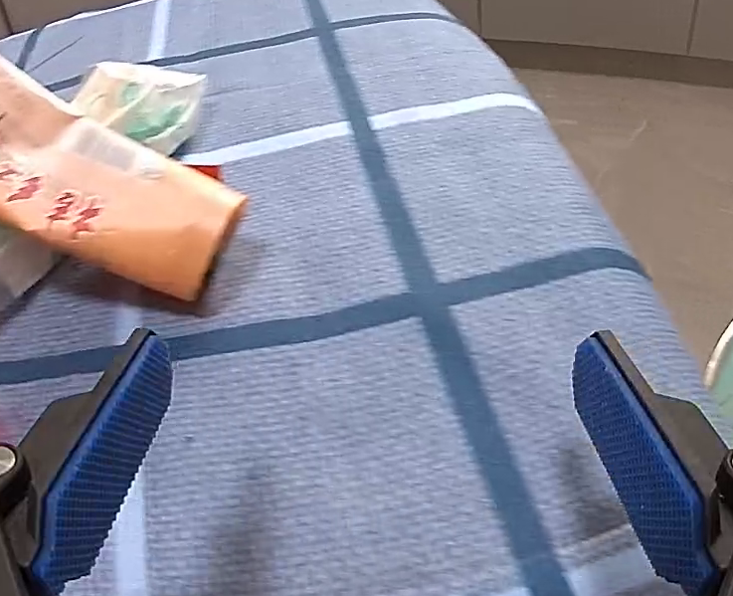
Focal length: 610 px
How far apart are the spot at (478, 551) and the spot at (195, 338) in real space, point to point?
[A] 2.1 in [B] 9.9 in [C] 4.6 in
=> [C] 4.6 in
Please tell me the depth of the spot at (451, 26) as seen from the camera.
[A] 29.0 in [B] 19.5 in [C] 42.9 in [D] 13.2 in
=> [D] 13.2 in
Report the depth difference of the spot at (75, 316) with respect to the spot at (478, 551).
[A] 2.6 in [B] 4.9 in [C] 17.8 in [D] 9.4 in
=> [A] 2.6 in
Give me the depth of the spot at (195, 338).
[A] 8.1 in [B] 16.2 in
=> [A] 8.1 in
Which is at a greater distance from the camera, the spot at (79, 297) or the spot at (656, 552)?
[A] the spot at (79, 297) [B] the spot at (656, 552)
=> [A] the spot at (79, 297)
Roughly how far is the spot at (451, 26) from the spot at (656, 552) in the actual scene?
[A] 12.8 in [B] 4.5 in [C] 7.6 in
=> [A] 12.8 in
What distance is the spot at (67, 529) from the camera at?
[A] 2.9 in [B] 5.4 in [C] 1.5 in [D] 10.2 in
=> [A] 2.9 in
